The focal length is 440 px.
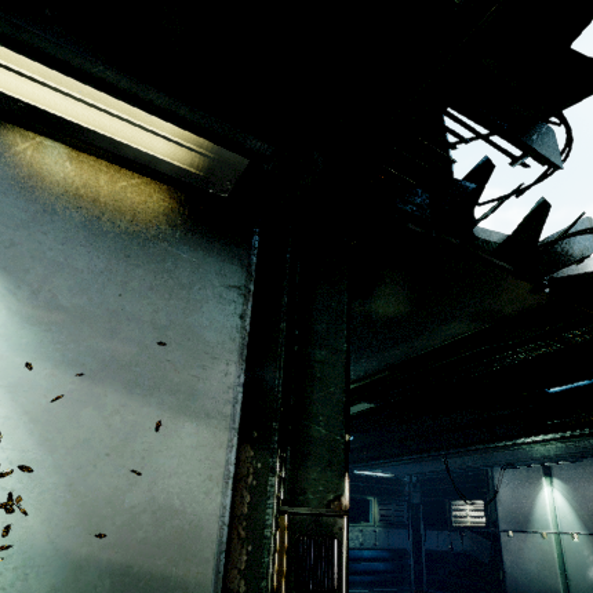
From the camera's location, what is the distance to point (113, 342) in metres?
1.46

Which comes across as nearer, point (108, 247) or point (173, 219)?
point (108, 247)

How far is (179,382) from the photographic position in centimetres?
151

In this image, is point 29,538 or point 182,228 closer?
point 29,538

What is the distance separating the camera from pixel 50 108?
1.55 metres

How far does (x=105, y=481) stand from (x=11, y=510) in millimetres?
252

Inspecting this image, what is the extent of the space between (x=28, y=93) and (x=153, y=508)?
1363mm

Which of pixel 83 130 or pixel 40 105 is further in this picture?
pixel 83 130

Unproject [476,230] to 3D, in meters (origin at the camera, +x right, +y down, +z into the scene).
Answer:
(1.35, -0.47, 3.27)

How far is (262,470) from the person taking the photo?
1.52 m

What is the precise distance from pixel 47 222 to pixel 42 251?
11 cm

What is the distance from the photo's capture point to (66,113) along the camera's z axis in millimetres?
1568

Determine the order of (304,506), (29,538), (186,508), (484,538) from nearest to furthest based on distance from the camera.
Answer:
(29,538) < (186,508) < (304,506) < (484,538)

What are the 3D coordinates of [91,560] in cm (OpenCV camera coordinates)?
(-56, 73, 119)

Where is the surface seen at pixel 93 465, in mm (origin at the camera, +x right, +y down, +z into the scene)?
(-593, 501, 1288)

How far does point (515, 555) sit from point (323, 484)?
12518 millimetres

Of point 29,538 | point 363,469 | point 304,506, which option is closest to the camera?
point 29,538

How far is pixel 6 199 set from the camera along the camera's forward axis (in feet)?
4.89

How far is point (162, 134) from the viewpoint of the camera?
1615 millimetres

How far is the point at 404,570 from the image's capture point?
44.2 ft

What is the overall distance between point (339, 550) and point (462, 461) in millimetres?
11423

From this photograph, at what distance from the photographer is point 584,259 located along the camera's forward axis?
320 centimetres

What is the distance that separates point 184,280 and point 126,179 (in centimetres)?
43
